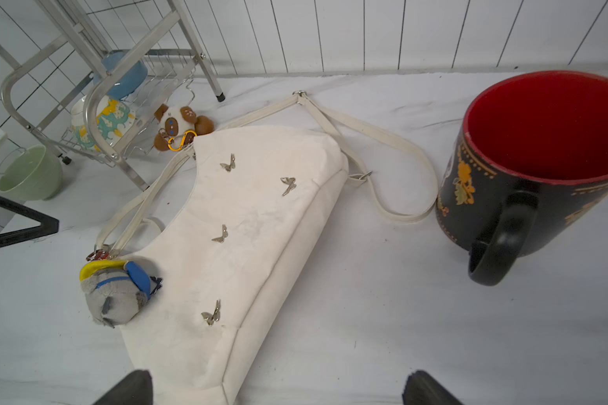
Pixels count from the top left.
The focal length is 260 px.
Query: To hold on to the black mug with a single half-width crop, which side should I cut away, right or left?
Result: left
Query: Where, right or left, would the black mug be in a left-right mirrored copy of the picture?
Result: left
